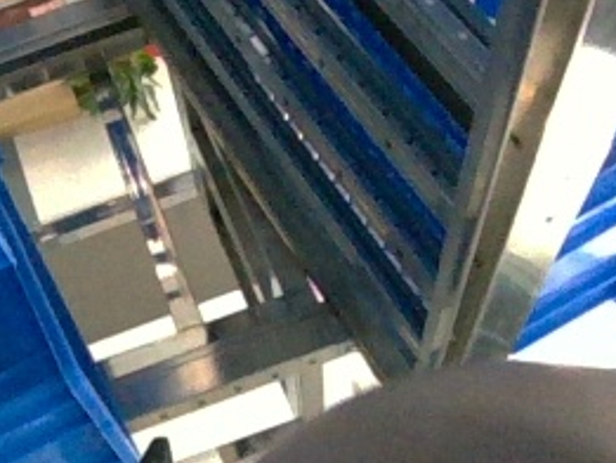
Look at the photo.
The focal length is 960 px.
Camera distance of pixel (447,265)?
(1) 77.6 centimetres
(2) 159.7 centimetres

1

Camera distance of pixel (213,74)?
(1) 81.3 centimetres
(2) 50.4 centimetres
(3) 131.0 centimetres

3

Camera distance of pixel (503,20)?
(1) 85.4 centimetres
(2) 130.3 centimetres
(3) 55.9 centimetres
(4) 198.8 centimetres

3

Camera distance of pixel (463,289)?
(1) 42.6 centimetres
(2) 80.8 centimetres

2

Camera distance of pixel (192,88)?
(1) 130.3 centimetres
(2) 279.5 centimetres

1

